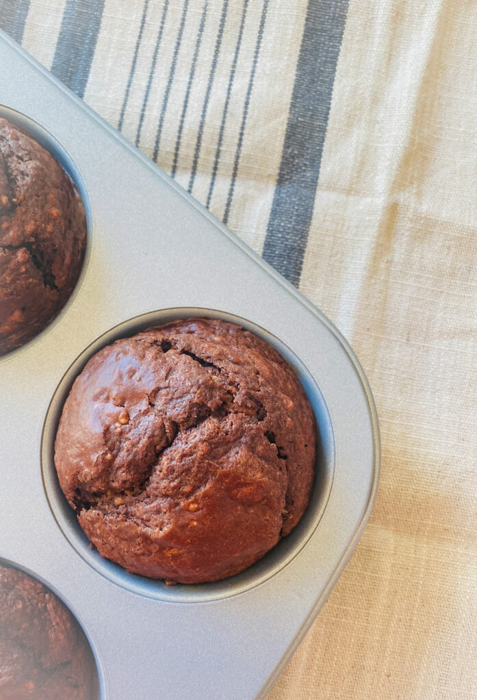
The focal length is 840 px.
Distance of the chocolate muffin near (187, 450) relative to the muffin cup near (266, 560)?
Looks like 3.8 cm.
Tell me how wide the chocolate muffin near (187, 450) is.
6.3 cm or so.
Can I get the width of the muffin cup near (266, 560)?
It's about 7.3 cm across.
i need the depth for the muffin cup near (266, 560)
Roughly 21.0 cm.
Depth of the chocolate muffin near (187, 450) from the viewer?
About 19.5 cm from the camera.
